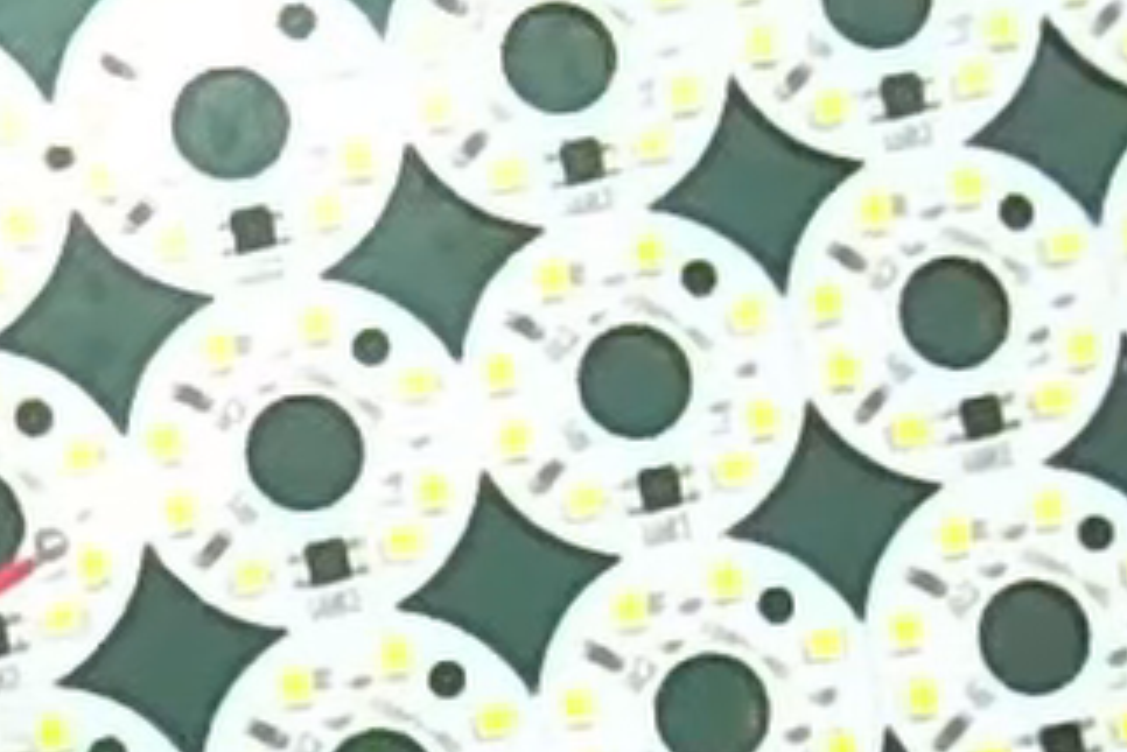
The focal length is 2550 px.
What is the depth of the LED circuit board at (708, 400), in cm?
23.1
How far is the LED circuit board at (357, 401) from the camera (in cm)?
22.8
